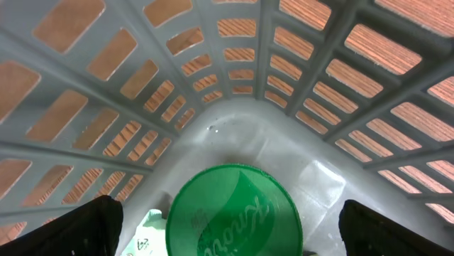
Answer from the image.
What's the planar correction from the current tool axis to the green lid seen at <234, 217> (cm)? 0.4 to the right / 1.6 down
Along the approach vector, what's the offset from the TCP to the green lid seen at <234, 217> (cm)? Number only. 1.1
